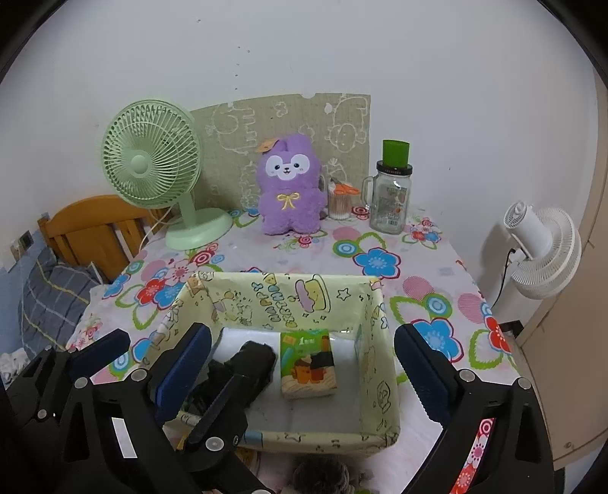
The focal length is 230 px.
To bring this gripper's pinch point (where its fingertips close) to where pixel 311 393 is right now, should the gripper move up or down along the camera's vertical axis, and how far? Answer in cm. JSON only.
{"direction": "down", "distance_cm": 8.8}

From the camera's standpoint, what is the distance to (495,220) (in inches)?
21.70

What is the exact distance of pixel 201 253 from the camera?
445mm

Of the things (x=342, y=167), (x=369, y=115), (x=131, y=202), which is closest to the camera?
(x=131, y=202)

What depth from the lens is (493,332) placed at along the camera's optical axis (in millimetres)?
241

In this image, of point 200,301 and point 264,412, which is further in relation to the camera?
point 200,301

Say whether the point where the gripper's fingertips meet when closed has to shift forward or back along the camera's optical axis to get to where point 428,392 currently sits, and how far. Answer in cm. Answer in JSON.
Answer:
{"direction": "back", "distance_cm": 5.9}

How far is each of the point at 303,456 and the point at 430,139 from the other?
0.641 m

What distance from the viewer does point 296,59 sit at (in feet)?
1.214

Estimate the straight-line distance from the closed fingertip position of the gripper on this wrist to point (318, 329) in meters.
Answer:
0.124

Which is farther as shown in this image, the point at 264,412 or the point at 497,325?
the point at 497,325

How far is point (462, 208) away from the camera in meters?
0.546

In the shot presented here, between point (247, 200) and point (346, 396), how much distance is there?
51.7cm

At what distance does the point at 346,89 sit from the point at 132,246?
0.803m

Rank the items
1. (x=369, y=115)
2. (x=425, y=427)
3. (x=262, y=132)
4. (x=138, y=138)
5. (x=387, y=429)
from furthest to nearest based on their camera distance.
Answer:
(x=262, y=132) > (x=369, y=115) > (x=138, y=138) > (x=425, y=427) > (x=387, y=429)

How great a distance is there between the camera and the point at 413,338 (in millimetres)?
93

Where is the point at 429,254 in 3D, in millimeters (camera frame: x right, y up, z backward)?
(240, 11, -394)

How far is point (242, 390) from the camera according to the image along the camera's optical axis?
9.6 centimetres

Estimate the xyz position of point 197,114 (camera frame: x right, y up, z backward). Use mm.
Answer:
(-256, 355, -449)

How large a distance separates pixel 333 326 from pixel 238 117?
1.615ft

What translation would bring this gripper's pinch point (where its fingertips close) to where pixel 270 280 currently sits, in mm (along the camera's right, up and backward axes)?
(-32, 17, -97)

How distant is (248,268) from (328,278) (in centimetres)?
21.2

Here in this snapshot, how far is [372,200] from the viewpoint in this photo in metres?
0.445

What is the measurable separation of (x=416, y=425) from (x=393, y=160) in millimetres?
408

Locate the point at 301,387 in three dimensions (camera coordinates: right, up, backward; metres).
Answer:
(-0.001, -0.117, -0.193)

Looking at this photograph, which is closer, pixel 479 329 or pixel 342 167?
pixel 479 329

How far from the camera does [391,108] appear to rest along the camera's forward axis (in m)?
0.424
